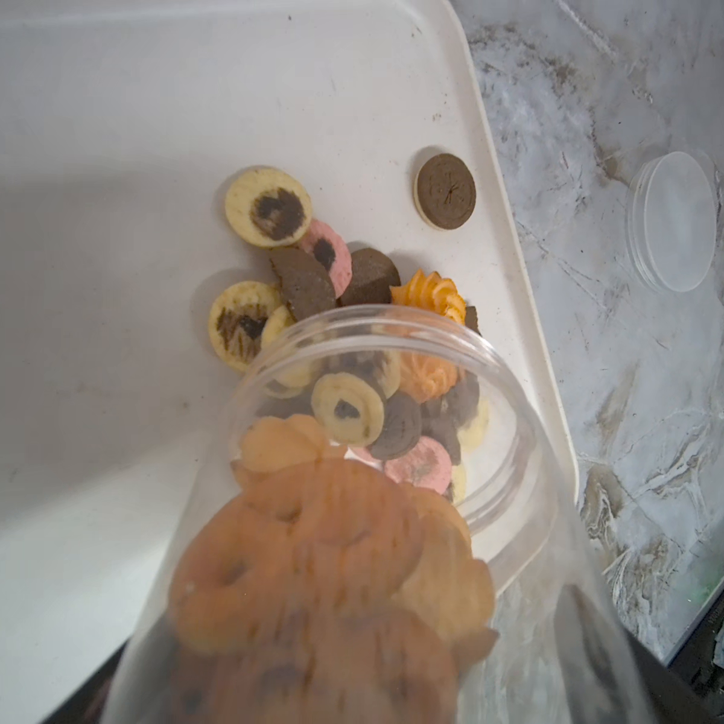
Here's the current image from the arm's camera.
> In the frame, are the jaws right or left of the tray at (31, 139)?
right
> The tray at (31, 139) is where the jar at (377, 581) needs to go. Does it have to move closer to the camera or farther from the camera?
farther
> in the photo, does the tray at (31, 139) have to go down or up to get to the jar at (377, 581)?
down
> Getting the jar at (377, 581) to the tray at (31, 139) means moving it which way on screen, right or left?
left
